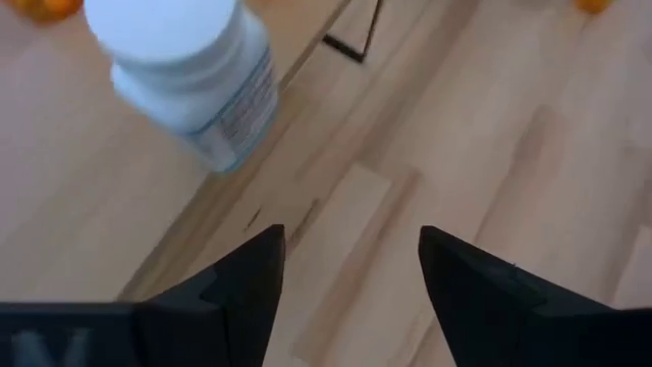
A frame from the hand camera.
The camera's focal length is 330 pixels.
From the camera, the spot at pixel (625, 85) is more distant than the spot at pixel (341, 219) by 52mm.
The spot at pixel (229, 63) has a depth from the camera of 98mm.
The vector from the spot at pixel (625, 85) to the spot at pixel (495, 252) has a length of 247mm.
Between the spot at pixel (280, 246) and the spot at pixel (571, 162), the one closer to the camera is the spot at pixel (280, 246).
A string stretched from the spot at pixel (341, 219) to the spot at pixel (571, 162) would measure 244mm.
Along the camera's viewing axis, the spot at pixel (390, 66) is 345mm out.
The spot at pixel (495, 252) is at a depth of 309mm.
